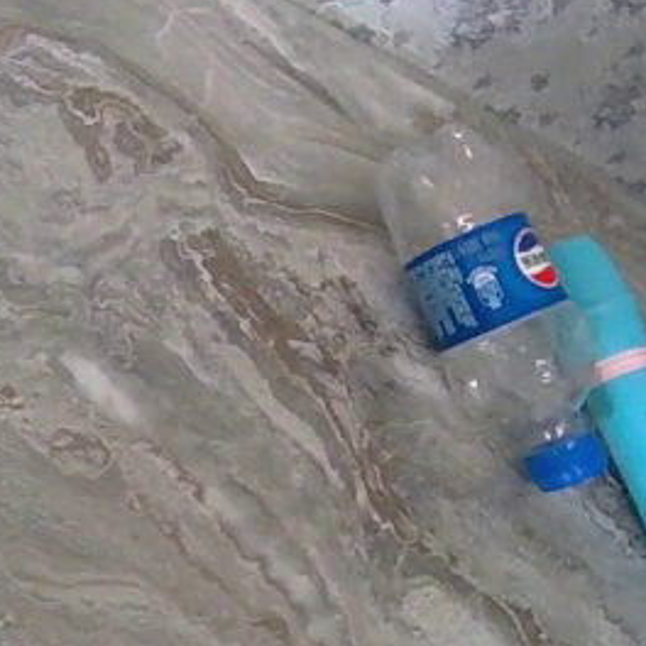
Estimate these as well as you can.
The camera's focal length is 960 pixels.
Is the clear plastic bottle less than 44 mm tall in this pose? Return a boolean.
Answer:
False
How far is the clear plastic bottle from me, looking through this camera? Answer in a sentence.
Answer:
It's about 386 mm away.
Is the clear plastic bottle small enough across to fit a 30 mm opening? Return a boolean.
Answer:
False
